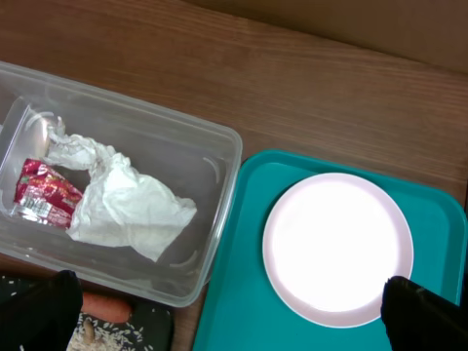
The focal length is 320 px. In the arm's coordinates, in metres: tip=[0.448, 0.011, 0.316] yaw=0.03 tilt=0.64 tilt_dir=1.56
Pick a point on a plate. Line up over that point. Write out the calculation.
Plate: pixel (336, 239)
Where the gripper would land: (223, 247)
Offset right in the image ≈ 0.146 m
Offset up in the image ≈ 0.012 m
Image right, in the arm's axes = (cos(yaw), sin(yaw)) = (cos(0.03), sin(0.03)) = (1.000, 0.030)
Image up, in the arm's axes = (-sin(yaw), cos(yaw)) = (-0.030, 1.000)
Move = offset right * image right + offset up * image up = 0.146 * (1.000, 0.030) + 0.012 * (-0.030, 1.000) = (0.146, 0.016) m
New position = tip + move = (0.448, 0.011) + (0.146, 0.016) = (0.594, 0.027) m
Distance to move = sqrt(0.146^2 + 0.016^2) = 0.147 m
Lined up already (within 0.02 m)? 0.147 >= 0.02, so no
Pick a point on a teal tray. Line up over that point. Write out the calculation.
Teal tray: pixel (248, 322)
Where the gripper would land: (223, 247)
Offset right in the image ≈ 0.033 m
Offset up in the image ≈ -0.091 m
Image right, in the arm's axes = (cos(yaw), sin(yaw)) = (cos(0.03), sin(0.03)) = (1.000, 0.030)
Image up, in the arm's axes = (-sin(yaw), cos(yaw)) = (-0.030, 1.000)
Move = offset right * image right + offset up * image up = 0.033 * (1.000, 0.030) + (-0.091) * (-0.030, 1.000) = (0.036, -0.090) m
New position = tip + move = (0.448, 0.011) + (0.036, -0.090) = (0.484, -0.079) m
Distance to move = sqrt(0.036^2 + (-0.090)^2) = 0.097 m
Lined up already (within 0.02 m)? 0.097 >= 0.02, so no
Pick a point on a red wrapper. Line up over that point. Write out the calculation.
Red wrapper: pixel (47, 199)
Where the gripper would land: (223, 247)
Offset right in the image ≈ -0.213 m
Offset up in the image ≈ 0.054 m
Image right, in the arm's axes = (cos(yaw), sin(yaw)) = (cos(0.03), sin(0.03)) = (1.000, 0.030)
Image up, in the arm's axes = (-sin(yaw), cos(yaw)) = (-0.030, 1.000)
Move = offset right * image right + offset up * image up = -0.213 * (1.000, 0.030) + 0.054 * (-0.030, 1.000) = (-0.215, 0.048) m
New position = tip + move = (0.448, 0.011) + (-0.215, 0.048) = (0.233, 0.059) m
Distance to move = sqrt((-0.215)^2 + 0.048^2) = 0.220 m
Lined up already (within 0.02 m)? 0.220 >= 0.02, so no
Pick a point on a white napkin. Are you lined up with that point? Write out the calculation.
White napkin: pixel (131, 214)
Where the gripper would land: (223, 247)
Offset right in the image ≈ -0.110 m
Offset up in the image ≈ 0.038 m
Image right, in the arm's axes = (cos(yaw), sin(yaw)) = (cos(0.03), sin(0.03)) = (1.000, 0.030)
Image up, in the arm's axes = (-sin(yaw), cos(yaw)) = (-0.030, 1.000)
Move = offset right * image right + offset up * image up = -0.110 * (1.000, 0.030) + 0.038 * (-0.030, 1.000) = (-0.111, 0.035) m
New position = tip + move = (0.448, 0.011) + (-0.111, 0.035) = (0.337, 0.046) m
Distance to move = sqrt((-0.111)^2 + 0.035^2) = 0.116 m
Lined up (within 0.02 m)? 0.116 >= 0.02, so no
